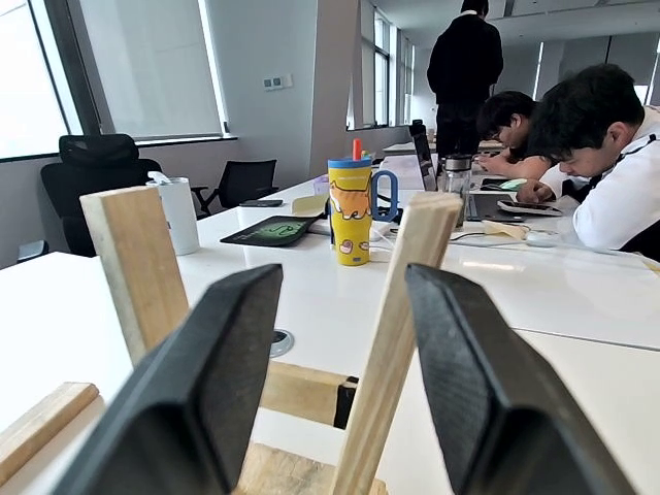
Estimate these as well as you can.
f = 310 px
[request] Does point 334,194 or point 38,440 sit farther from the camera?
[reply] Point 334,194.
[request] Which sits in front relative to the camera, point 63,439 or point 604,93?
[reply] Point 63,439.
[request] depth of point 604,91
In m, please.
[reply] 0.676 meters.
[request] checking depth order, point 377,263 or point 375,462 nearer the camera?
[reply] Point 375,462.
[request] Tell me how far it is between point 375,462 and point 334,194. In m, please.
[reply] 0.499 meters.
[request] what's the real distance point 377,263 to point 604,93
In m, please.
[reply] 0.626 meters.
